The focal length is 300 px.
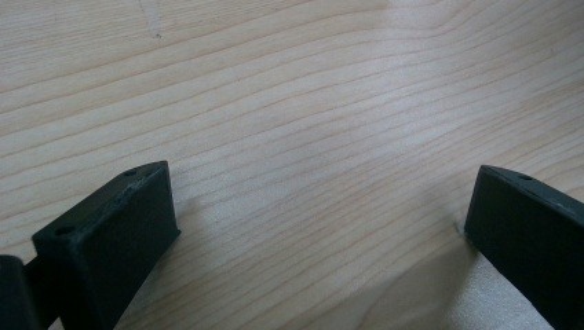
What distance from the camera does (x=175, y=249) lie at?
0.09 metres

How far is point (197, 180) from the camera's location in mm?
103

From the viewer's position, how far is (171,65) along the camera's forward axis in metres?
0.12

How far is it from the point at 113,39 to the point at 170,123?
0.177ft

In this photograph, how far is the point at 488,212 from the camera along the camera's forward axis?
0.08 meters

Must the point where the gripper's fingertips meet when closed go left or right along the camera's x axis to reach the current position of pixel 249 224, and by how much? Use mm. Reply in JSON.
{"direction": "left", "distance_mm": 24}

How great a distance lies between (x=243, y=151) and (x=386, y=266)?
6.1 cm

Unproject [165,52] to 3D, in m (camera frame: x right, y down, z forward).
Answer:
(-0.053, -0.048, 0.127)

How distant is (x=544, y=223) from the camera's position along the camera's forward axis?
0.06 metres

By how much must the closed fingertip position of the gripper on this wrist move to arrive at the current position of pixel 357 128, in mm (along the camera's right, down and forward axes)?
(14, -20, 0)

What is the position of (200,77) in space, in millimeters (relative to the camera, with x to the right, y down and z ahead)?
(-37, -36, 122)

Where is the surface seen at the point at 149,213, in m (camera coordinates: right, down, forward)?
(-0.034, 0.012, 0.072)

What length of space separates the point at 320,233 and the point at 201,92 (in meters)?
0.07

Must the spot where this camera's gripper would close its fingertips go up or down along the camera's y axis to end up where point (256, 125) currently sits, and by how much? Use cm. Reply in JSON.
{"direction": "up", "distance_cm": 2.1}

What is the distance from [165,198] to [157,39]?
0.09 meters

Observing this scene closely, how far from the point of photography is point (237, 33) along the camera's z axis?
13.2 centimetres

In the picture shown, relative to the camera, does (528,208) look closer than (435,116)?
Yes

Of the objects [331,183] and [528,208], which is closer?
[528,208]

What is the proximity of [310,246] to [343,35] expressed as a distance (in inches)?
3.70

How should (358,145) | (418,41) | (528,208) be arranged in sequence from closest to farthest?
(528,208) < (358,145) < (418,41)

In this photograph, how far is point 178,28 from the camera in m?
0.13

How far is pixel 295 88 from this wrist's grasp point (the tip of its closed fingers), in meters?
0.04

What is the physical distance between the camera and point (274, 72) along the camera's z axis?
123mm

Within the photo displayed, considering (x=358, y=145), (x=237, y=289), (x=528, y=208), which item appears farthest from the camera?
(x=358, y=145)

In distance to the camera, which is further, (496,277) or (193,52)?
(193,52)

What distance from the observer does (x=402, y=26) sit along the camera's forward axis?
0.14 meters
